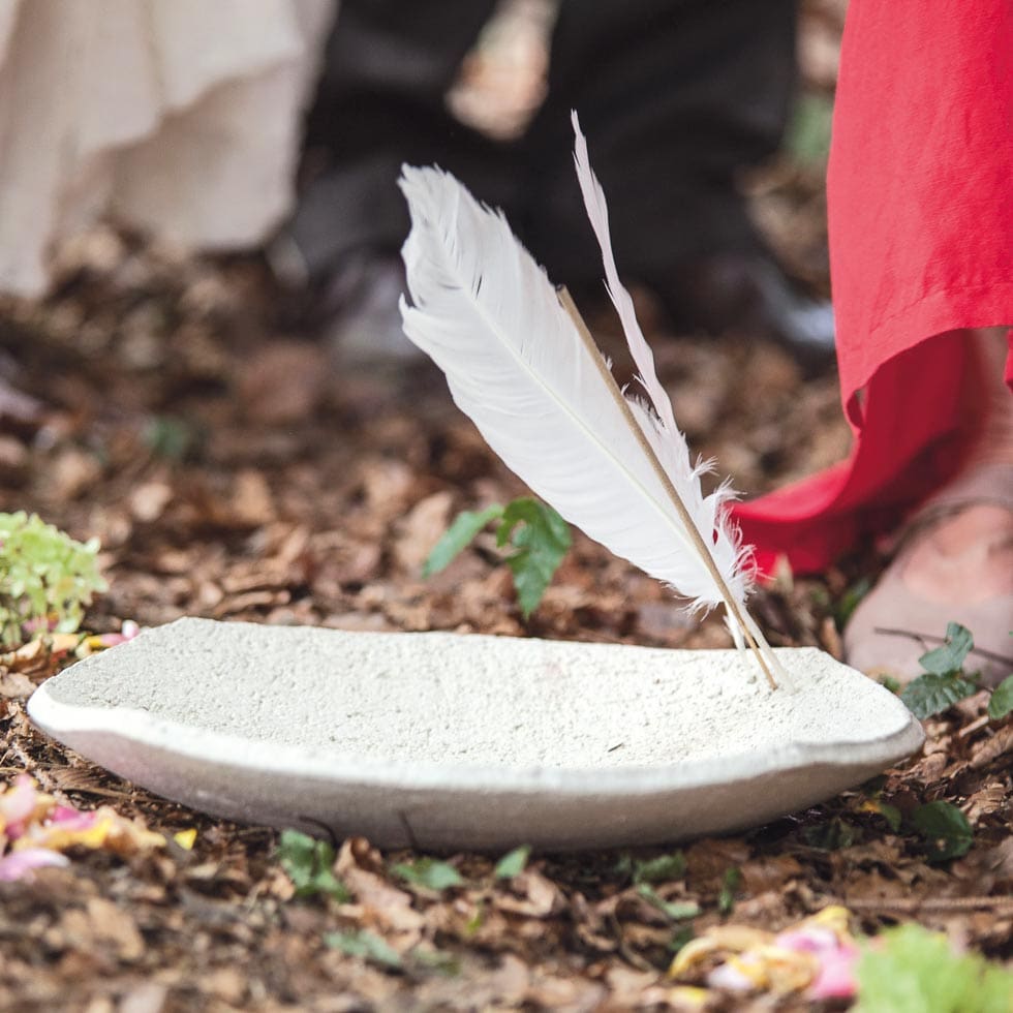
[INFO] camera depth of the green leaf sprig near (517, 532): 929 millimeters
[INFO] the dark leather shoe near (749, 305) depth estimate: 1605 millimeters
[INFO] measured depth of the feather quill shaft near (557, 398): 786 millimeters
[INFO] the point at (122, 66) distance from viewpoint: 1229 millimeters
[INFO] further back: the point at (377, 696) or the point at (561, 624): the point at (561, 624)
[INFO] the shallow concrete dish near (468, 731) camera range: 799 millimeters
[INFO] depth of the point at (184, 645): 821 millimeters
